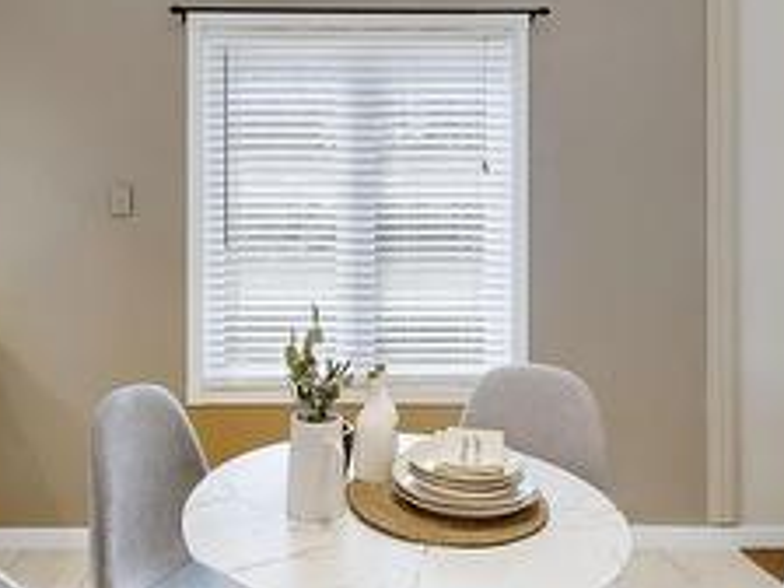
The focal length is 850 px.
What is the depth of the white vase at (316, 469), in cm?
152.4
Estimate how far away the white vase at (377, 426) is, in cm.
171.4
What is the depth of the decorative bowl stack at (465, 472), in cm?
156.7
